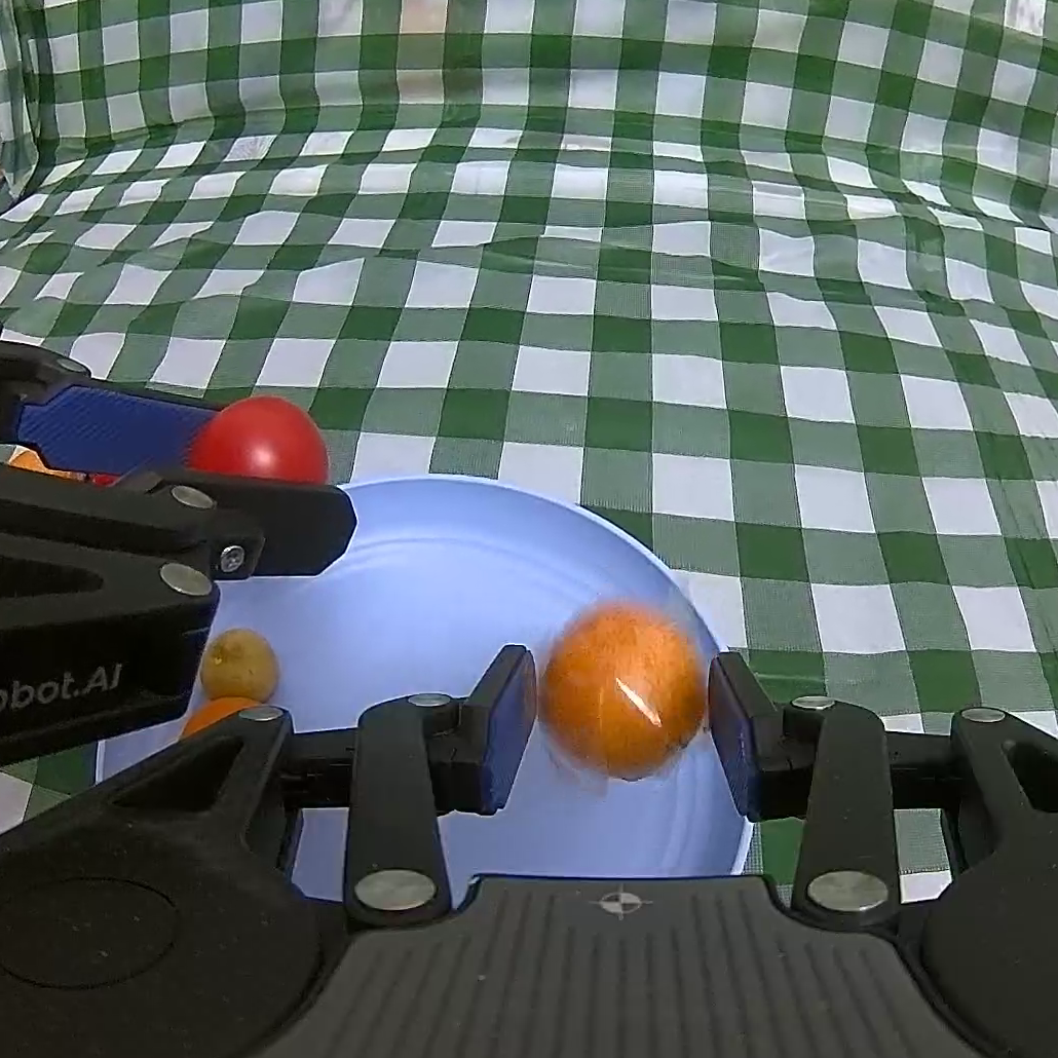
Input: In camera terms, the target is the plastic-wrapped orange at [620, 695]: what left/right, up/down and forward/back move should the blue plate at [450, 570] make to get there?
1. right by 5.9 cm, then down by 0.6 cm, then back by 13.6 cm 2. left by 5.9 cm, then down by 0.6 cm, then back by 13.6 cm
Output: 1
Input: Is the plastic-wrapped orange at [620, 695] too wide to fit between the fingers when they open to 5 cm?
1. Yes 2. No
Output: 2
Input: In the photo, does the red fruit at [261, 436] lie right or left of the plastic-wrapped orange at [620, 695]?
1. left 2. right
Output: 1
Input: The blue plate at [450, 570] stays put while the red fruit at [261, 436] is moved to it. Is that move closer to the camera or farther from the camera?
1. closer 2. farther
Output: 2
Input: In the photo, compared with the red fruit at [261, 436], is the plastic-wrapped orange at [620, 695] down or up?
1. down 2. up
Output: 1
